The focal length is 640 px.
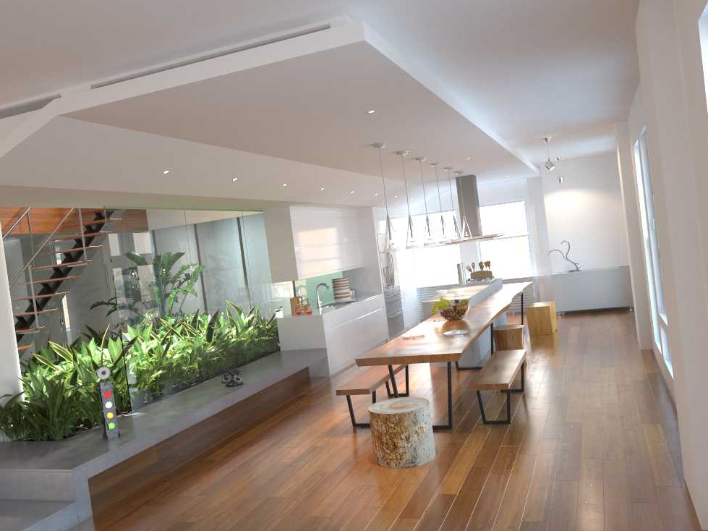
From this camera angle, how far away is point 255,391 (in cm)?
660

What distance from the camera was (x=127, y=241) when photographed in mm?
6062

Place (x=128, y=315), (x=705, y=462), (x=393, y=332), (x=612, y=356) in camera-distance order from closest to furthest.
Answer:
(x=705, y=462) → (x=128, y=315) → (x=612, y=356) → (x=393, y=332)

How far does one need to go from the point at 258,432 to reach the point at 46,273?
396cm

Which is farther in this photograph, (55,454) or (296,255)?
(296,255)

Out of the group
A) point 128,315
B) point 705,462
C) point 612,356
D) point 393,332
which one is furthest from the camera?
point 393,332

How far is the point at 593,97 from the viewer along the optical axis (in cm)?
580

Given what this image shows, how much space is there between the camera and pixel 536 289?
485 inches

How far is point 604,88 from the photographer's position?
17.9 ft

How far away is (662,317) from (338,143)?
330 cm

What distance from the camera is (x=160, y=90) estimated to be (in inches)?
129

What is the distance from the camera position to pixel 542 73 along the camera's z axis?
4653 millimetres

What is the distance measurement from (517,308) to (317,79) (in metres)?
9.83

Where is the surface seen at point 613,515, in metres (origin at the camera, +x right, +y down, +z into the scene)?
(1.41, 1.36, 3.47)

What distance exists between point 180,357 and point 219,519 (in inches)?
109

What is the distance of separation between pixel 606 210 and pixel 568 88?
6.56m

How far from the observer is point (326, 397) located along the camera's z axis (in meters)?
7.15

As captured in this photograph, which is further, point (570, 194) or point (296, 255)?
point (570, 194)

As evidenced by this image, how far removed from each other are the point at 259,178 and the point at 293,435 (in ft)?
8.09

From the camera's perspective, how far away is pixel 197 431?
610 centimetres

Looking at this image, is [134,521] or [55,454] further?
[55,454]

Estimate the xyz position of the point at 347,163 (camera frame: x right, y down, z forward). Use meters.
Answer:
(-0.07, -1.10, 6.93)

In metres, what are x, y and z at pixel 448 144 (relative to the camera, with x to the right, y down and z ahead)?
(0.95, -1.21, 6.39)
